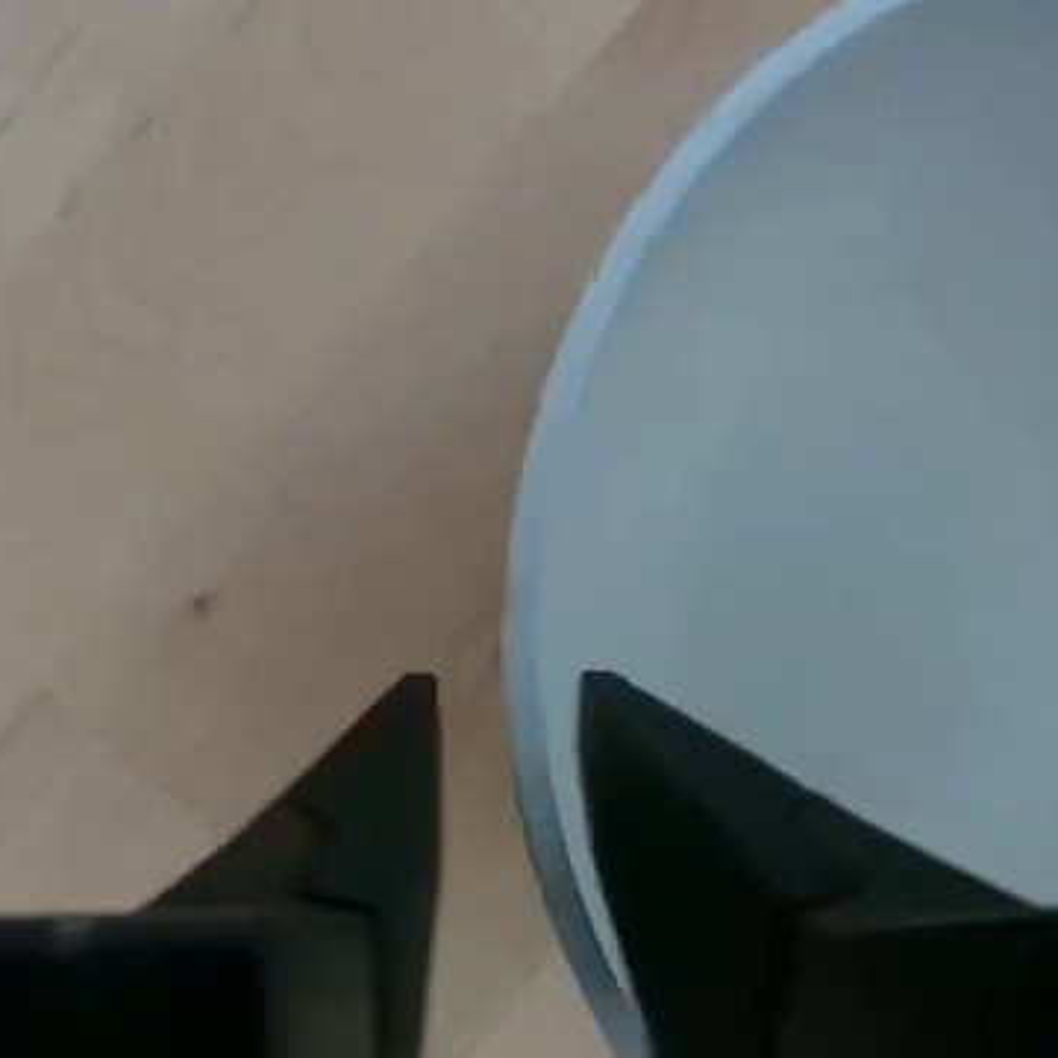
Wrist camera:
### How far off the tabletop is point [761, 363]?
1.1 inches.

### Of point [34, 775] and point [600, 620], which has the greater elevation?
Point [600, 620].

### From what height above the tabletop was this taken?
5.8 inches.

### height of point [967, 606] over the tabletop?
0.8 inches.

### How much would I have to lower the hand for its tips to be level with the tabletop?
1.6 inches.

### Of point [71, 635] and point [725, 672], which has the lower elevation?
Point [71, 635].

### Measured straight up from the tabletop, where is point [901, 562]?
0.8 inches.

